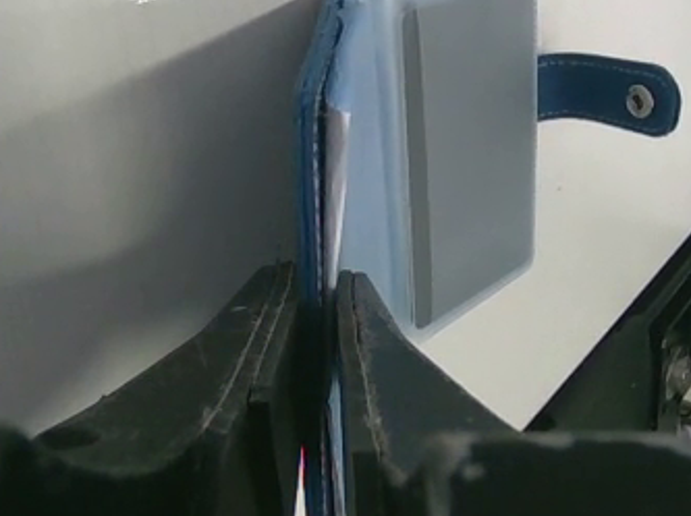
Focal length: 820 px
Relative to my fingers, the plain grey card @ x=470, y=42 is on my right.
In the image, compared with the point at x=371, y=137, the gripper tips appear lower.
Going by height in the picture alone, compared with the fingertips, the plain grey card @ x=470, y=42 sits higher.
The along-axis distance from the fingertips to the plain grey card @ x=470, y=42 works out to 6.6 cm.
